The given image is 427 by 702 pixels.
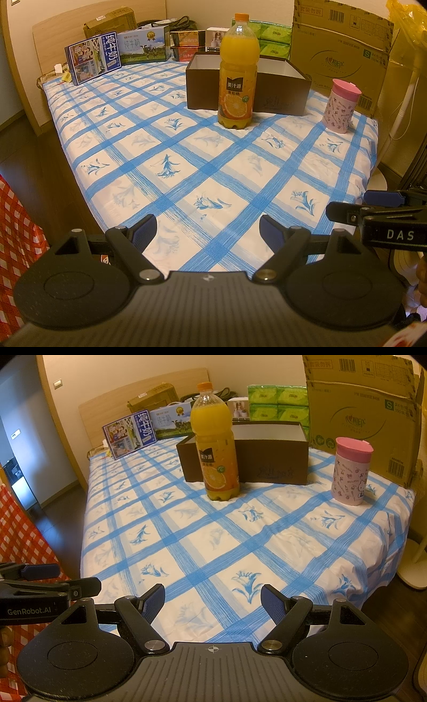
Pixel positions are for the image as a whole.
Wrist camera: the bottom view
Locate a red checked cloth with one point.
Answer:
[19, 531]

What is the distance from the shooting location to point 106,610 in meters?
0.08

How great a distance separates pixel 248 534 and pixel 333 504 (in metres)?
0.21

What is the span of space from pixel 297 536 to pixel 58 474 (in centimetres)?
315.1

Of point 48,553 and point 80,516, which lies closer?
point 48,553

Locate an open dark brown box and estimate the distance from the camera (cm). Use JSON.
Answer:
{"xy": [269, 459], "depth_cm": 43.9}

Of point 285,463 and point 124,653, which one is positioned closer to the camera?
point 124,653

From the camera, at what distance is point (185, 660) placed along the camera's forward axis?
51mm

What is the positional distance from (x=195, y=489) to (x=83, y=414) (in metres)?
1.64

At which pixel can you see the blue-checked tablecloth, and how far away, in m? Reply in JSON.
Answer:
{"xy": [213, 547], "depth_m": 0.356}

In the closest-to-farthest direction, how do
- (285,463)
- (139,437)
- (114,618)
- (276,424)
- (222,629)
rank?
(114,618) → (222,629) → (285,463) → (276,424) → (139,437)

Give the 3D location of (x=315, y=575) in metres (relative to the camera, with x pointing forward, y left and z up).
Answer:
(0.264, -0.151, -0.053)

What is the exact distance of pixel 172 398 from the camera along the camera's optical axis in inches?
55.41

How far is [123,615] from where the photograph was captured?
2.87 inches

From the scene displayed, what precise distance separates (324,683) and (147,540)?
40.7 centimetres

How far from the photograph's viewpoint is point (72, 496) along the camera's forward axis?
2.26 metres

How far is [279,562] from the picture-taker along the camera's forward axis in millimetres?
304

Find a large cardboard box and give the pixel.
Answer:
(366, 422)

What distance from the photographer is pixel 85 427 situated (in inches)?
51.42

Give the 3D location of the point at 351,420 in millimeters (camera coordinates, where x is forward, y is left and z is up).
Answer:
(424, -428, 370)

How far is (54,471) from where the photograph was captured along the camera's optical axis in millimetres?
2084

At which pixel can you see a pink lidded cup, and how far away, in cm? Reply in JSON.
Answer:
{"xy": [351, 471], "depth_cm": 32.4}

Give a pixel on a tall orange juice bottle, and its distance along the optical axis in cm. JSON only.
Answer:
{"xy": [217, 445], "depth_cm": 37.9}
